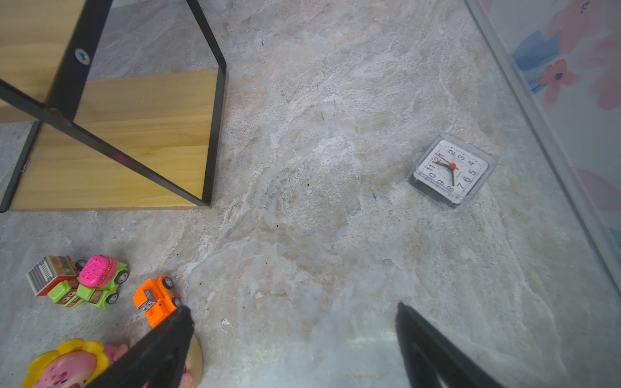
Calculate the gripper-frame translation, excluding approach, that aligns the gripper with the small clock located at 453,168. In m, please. 0.166 meters to the right / 0.009 meters up
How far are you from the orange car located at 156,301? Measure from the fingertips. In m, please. 0.193 meters
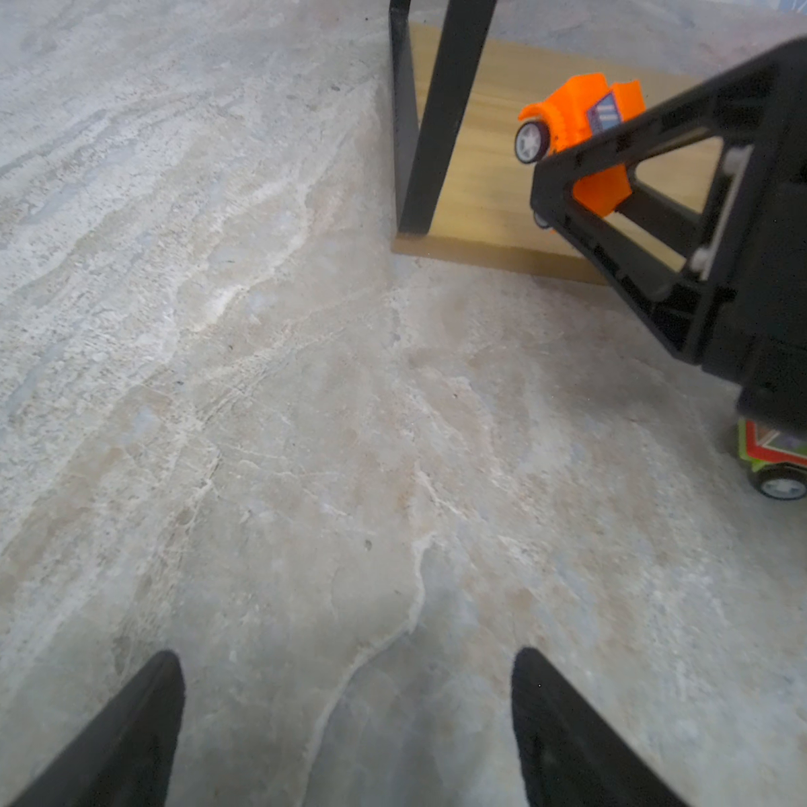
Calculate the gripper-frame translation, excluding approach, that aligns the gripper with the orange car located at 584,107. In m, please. 0.081 meters to the right / 0.105 meters up
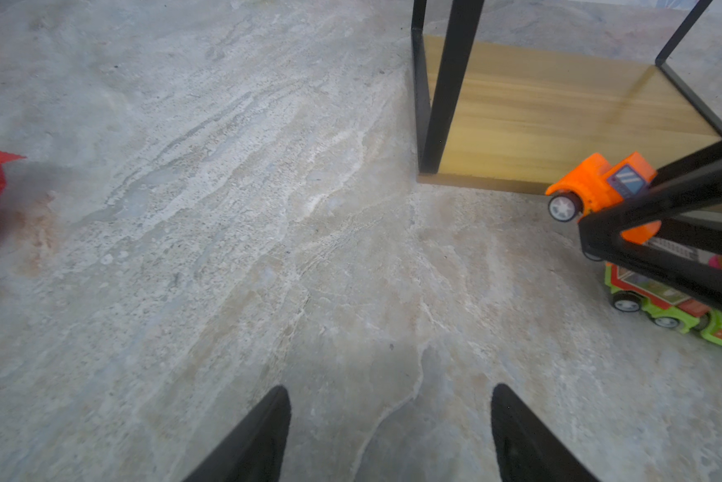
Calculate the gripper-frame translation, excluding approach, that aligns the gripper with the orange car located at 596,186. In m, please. 0.091 meters to the right / 0.053 meters up
